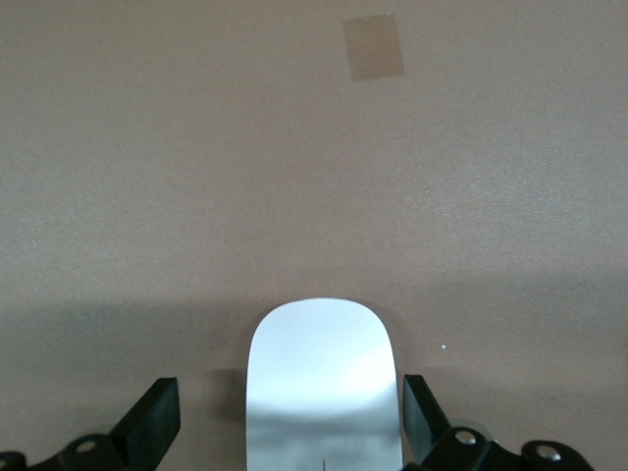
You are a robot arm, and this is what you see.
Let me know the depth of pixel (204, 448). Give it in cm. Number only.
15.8
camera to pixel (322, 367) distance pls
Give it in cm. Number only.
14.5
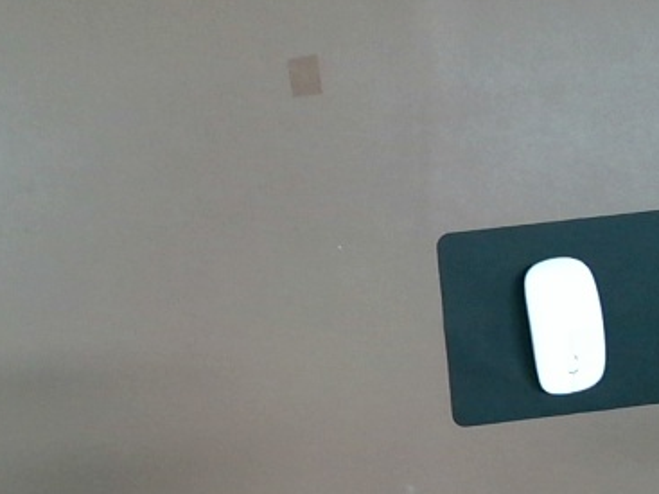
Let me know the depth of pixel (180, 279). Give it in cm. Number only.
56.3
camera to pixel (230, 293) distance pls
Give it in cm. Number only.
56.4
